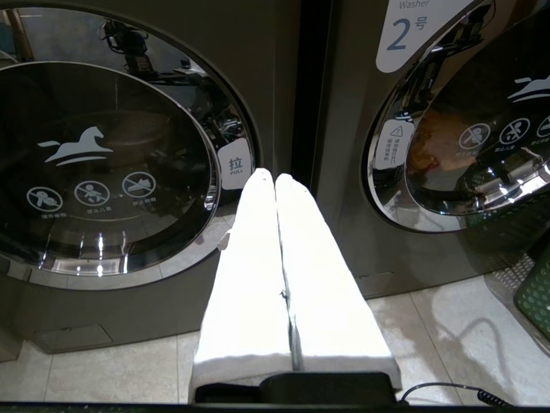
<question>Tell me which of the spot at 22,178 and the spot at 506,157 sits nearer to the lens.
a: the spot at 506,157
b: the spot at 22,178</question>
<answer>b: the spot at 22,178</answer>
<question>Find which of the spot at 297,71 and the spot at 62,75 lies farther from the camera.
a: the spot at 297,71
b: the spot at 62,75</question>
<answer>a: the spot at 297,71</answer>
<question>Check whether the distance from the camera to the spot at 237,123 exceeds 91 cm.
a: Yes
b: No</question>
<answer>b: No</answer>
